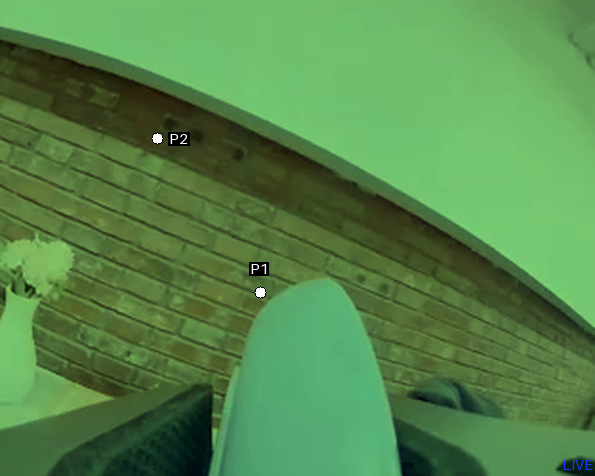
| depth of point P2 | 26.4 inches |
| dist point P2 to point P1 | 19.2 inches |
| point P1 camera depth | 29.3 inches |
